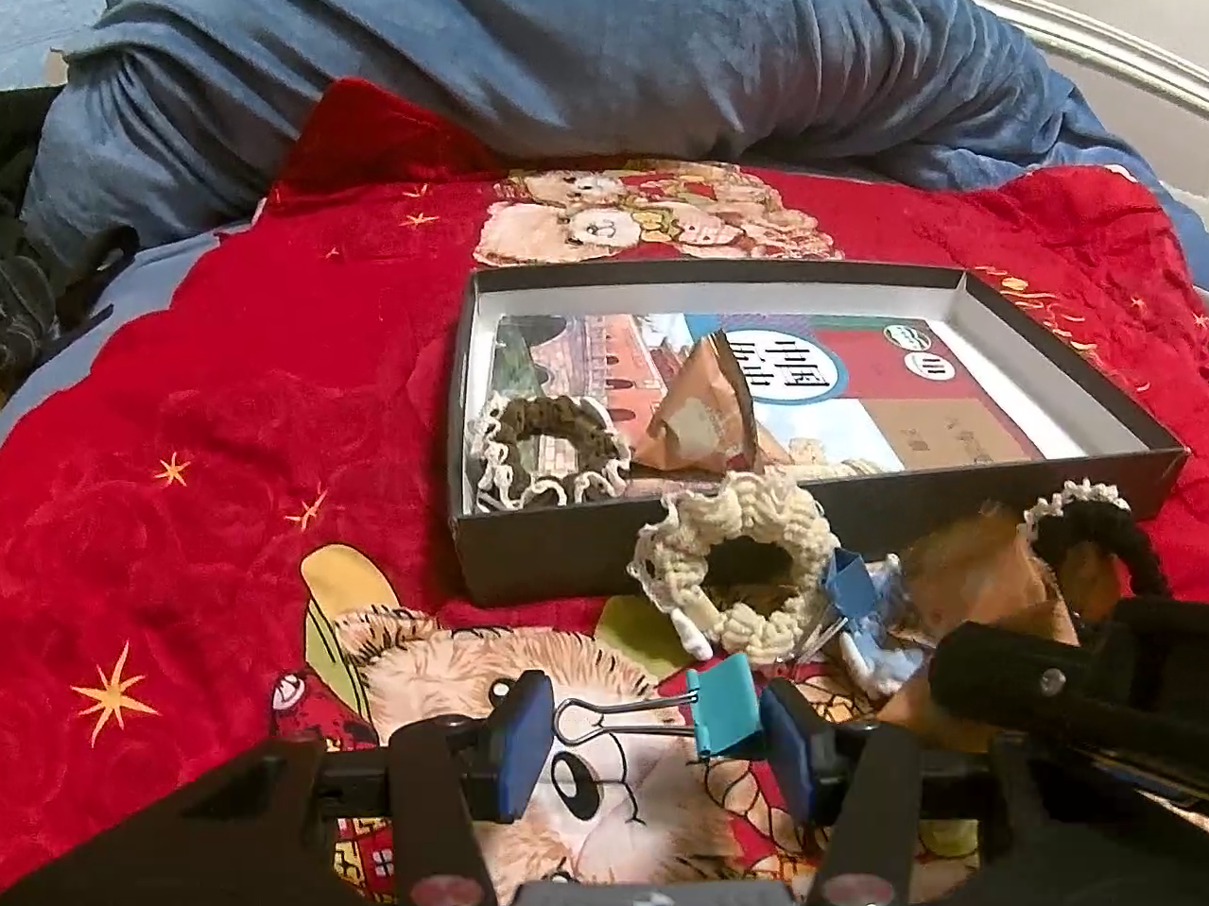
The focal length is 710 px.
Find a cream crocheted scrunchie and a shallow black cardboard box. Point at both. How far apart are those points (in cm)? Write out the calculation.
Cream crocheted scrunchie: pixel (766, 510), depth: about 21.0 cm
Shallow black cardboard box: pixel (534, 553), depth: about 22.0 cm
Gap in the image plane: about 7.2 cm
Depth gap = 22.0 - 21.0 = 1.0 cm
Straight-line distance = sqrt(gap in the image plane^2 + depth gap^2) = sqrt(7.2^2 + 1.0^2) = 7.3 cm
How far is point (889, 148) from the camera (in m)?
0.764
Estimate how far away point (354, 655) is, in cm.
20.8
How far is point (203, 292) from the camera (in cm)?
40.1
